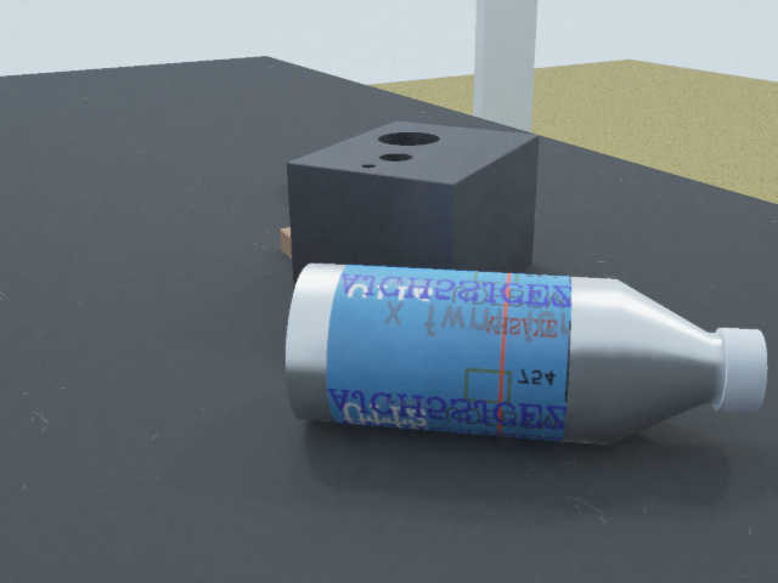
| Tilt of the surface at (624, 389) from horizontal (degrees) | 82 |
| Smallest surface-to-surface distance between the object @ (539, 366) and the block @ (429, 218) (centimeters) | 4.3 |
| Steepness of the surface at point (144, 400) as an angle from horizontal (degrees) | 0 |
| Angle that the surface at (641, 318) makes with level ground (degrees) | 38 |
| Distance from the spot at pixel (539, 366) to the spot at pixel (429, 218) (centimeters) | 11.9 |
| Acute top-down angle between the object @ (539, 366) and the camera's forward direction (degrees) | 80 |
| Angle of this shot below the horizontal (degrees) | 23 |
